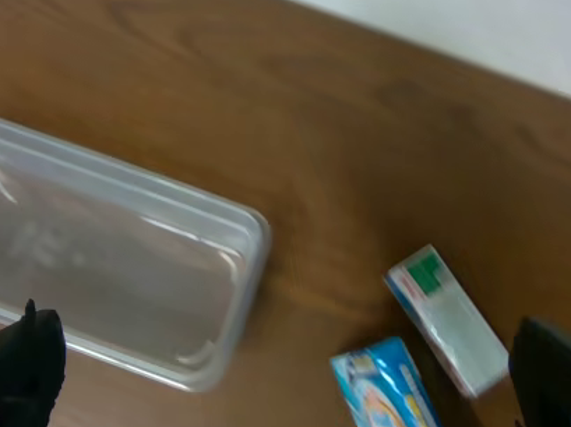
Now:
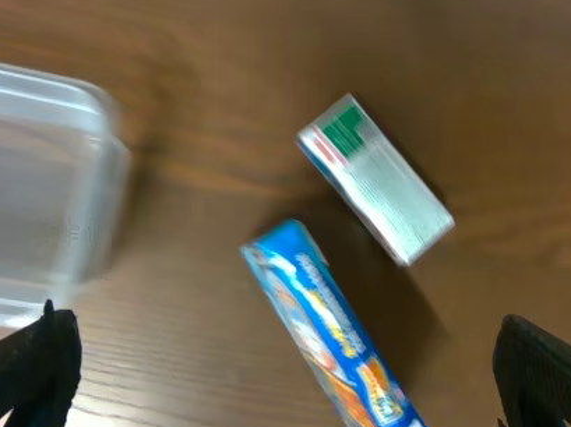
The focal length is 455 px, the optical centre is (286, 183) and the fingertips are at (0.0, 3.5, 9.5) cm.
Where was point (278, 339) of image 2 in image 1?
out of view
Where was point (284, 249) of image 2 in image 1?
[389, 358]
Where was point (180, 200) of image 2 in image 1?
[285, 312]
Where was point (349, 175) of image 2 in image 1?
[428, 310]
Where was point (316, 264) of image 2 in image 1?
[412, 375]
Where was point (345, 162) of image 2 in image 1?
[425, 299]
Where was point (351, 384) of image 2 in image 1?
out of view
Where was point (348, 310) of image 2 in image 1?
[436, 420]
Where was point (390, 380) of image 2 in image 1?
out of view
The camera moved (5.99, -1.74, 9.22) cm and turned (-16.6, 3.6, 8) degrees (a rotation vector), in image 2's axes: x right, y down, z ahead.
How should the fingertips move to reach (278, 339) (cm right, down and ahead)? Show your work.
Match in image 1: out of view, so can't triangulate
Estimated depth ≈ 33.0 cm
Right of the camera = (x − centre x) × depth ÷ focal length = (278 − 286) × 33.0 ÷ 455 = -0.6 cm
Down from the camera = (y − centre y) × depth ÷ focal length = (339 − 183) × 33.0 ÷ 455 = 11.3 cm
From the fingertips = (right, down, depth) − fingertips = (-0.6, 11.3, 33.0) − (0.0, 3.5, 9.5) = (-0.6, 7.8, 23.5) cm
Is that point where the fingertips would close? no
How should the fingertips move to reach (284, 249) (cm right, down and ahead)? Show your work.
Match in image 1: (389, 358)
Lens distortion: small
Without the rotation = (389, 358) rotated by (16.6, -3.6, -8) degrees = (367, 205)
Disparity in x = 367 − 284 = 83 px
Pixels from centre = 367 − 286 = 81 px
Depth = (focal length × move right − pixels from centre × move ahead) ÷ disparity = (455 × 5.99 − 81 × 9.22) ÷ 83 = (2725.45 − 746.82) ÷ 83 = 1978.63 ÷ 83 = 23.8 cm
Right of the camera = (x − centre x) × depth ÷ focal length = (284 − 286) × 23.8 ÷ 455 = -0.1 cm
Down from the camera = (y − centre y) × depth ÷ focal length = (249 − 183) × 23.8 ÷ 455 = 3.5 cm
From the fingertips = (right, down, depth) − fingertips = (-0.1, 3.5, 23.8) − (0.0, 3.5, 9.5) = (-0.1, 0.0, 14.3) cm
Is that point where the fingertips would close? no
